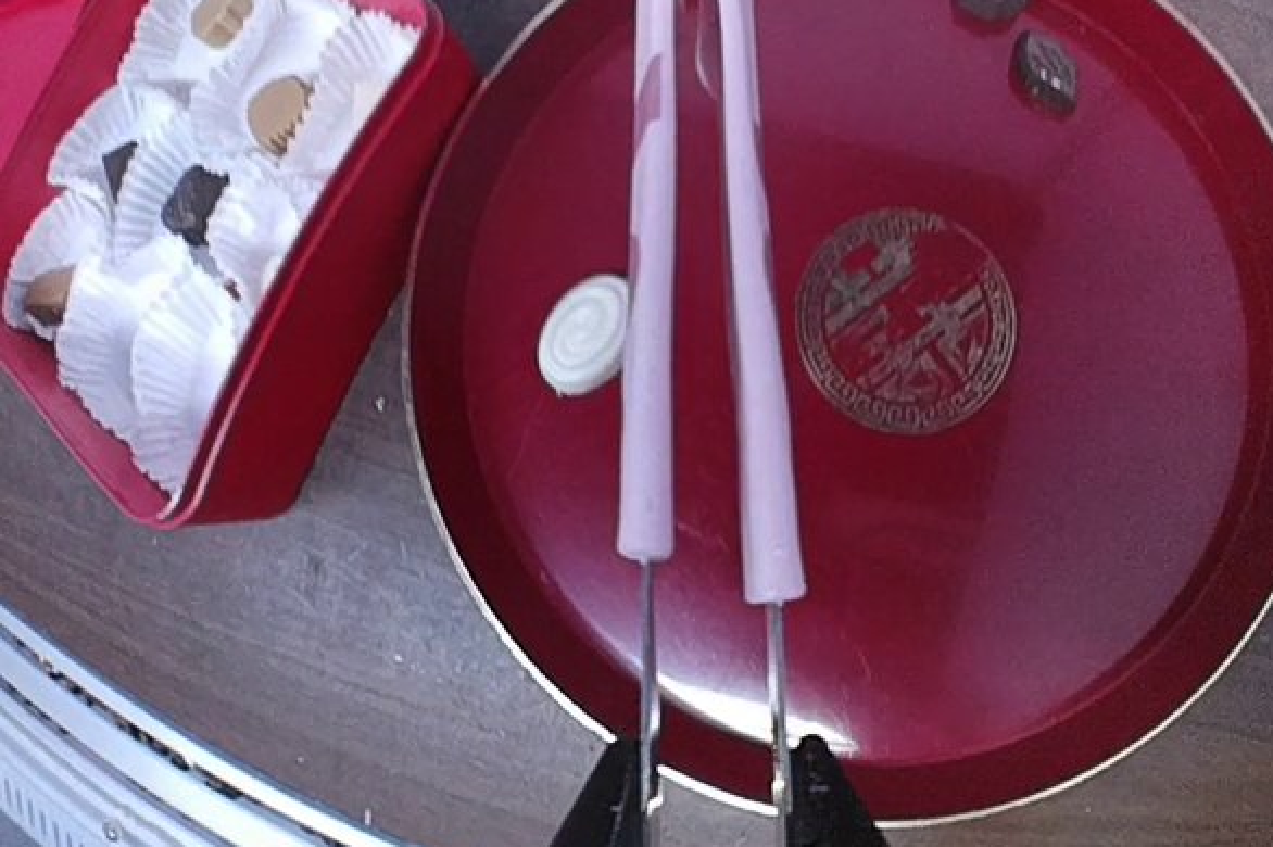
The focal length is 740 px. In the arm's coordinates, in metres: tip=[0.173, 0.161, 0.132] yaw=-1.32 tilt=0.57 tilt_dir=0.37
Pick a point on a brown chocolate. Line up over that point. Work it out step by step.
Brown chocolate: at (224, 9)
Spot straight below the gripper: (749, 613)
Gap right in the image: about -0.210 m
Gap up in the image: about 0.231 m
Image right, in the arm's axes = (cos(yaw), sin(yaw)) = (cos(-1.32), sin(-1.32)) = (0.248, -0.969)
Image up, in the arm's axes = (-sin(yaw), cos(yaw)) = (0.969, 0.248)
Move = gap right * image right + gap up * image up = -0.210 * (0.248, -0.969) + 0.231 * (0.969, 0.248) = (0.172, 0.261) m
Goal = tip + move = (0.173, 0.161) + (0.172, 0.261) = (0.345, 0.422) m
Distance to move = sqrt(0.172^2 + 0.261^2) = 0.313 m
Lined up before the move (within 0.02 m)? 0.313 >= 0.02, so no
